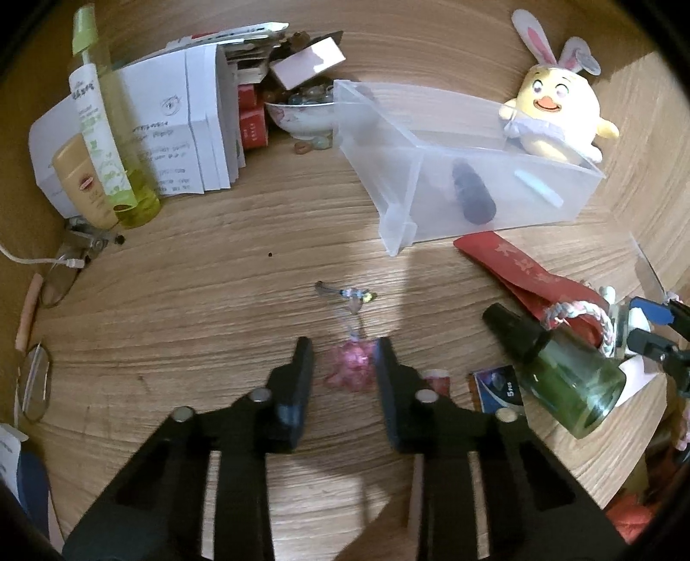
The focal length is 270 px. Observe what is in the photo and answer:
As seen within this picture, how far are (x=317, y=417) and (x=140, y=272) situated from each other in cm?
16.0

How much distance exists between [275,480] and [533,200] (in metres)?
0.253

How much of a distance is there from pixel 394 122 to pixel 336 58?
0.546 ft

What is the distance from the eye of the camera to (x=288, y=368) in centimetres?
9.5

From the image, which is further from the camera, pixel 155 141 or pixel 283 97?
pixel 283 97

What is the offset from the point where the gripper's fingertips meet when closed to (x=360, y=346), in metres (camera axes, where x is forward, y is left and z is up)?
(0.001, -0.008, 0.000)

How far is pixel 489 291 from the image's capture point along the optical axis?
157mm

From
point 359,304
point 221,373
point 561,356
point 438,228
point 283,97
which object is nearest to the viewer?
point 561,356

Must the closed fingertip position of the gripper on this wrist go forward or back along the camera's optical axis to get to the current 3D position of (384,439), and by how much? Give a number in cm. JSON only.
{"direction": "back", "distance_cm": 2.6}

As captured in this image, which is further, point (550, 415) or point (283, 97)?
point (283, 97)

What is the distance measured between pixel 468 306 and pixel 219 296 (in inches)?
5.95

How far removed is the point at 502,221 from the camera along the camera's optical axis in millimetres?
183

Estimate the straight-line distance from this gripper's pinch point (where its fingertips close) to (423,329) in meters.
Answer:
0.045

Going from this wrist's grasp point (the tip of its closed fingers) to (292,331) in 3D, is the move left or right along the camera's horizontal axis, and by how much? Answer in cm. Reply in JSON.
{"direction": "left", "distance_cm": 2.8}

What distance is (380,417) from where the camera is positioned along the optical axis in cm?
11.1

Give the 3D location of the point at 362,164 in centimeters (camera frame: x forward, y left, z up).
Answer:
(19.4, -1.3, 8.9)

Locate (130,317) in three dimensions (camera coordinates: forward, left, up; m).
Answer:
(0.132, 0.142, -0.026)

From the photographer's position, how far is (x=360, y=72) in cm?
27.6

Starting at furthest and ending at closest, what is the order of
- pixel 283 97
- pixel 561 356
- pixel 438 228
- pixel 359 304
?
pixel 283 97
pixel 438 228
pixel 359 304
pixel 561 356

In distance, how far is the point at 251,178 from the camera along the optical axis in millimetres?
222

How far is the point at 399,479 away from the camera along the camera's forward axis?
0.092 meters

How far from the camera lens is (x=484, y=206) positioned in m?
0.161

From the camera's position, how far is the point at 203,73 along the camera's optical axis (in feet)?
0.406

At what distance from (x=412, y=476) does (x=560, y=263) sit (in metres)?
0.208

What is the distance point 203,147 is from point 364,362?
0.196m

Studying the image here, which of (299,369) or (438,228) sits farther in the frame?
(438,228)

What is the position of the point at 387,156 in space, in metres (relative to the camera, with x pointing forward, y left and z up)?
(0.144, -0.025, 0.073)
